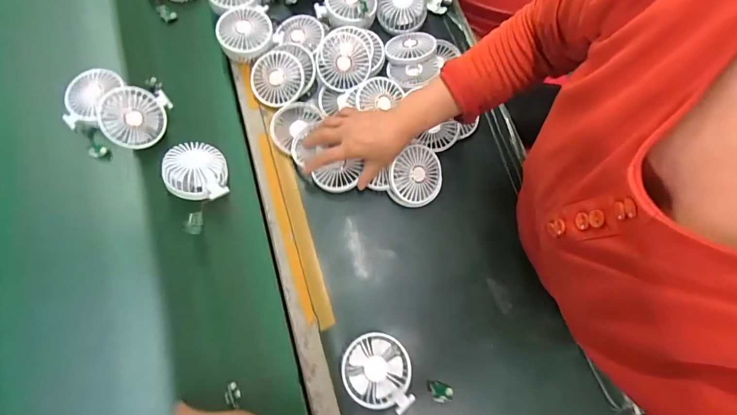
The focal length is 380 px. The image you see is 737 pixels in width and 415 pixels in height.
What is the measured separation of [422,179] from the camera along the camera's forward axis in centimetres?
57.9

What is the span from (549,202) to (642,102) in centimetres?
11.2

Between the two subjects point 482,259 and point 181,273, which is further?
point 181,273

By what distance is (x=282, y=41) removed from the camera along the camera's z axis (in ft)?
2.073

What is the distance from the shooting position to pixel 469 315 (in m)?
0.568

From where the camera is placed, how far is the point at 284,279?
55.7 cm

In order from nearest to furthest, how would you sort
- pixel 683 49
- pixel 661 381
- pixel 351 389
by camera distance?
pixel 683 49, pixel 661 381, pixel 351 389

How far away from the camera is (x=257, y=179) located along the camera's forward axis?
0.608m

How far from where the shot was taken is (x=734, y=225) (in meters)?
0.185

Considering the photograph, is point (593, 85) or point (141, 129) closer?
point (593, 85)

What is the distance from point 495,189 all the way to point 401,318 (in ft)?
0.832

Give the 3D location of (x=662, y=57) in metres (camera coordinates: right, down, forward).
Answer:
(0.164, -0.084, 0.213)

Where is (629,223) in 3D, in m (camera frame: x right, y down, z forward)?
(0.165, 0.010, 0.242)

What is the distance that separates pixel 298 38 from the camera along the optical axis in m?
0.640

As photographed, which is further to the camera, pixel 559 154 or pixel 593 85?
pixel 559 154

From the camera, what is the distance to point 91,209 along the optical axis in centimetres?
100.5

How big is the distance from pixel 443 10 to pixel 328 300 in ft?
1.802

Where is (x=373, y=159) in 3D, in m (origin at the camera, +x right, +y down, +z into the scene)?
(0.007, -0.068, 0.539)

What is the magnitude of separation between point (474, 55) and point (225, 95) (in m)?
0.712

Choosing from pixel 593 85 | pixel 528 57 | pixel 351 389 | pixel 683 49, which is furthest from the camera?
pixel 351 389

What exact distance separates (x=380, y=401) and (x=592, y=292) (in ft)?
1.056

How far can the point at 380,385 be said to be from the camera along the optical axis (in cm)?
50.9

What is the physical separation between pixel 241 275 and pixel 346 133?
396 mm
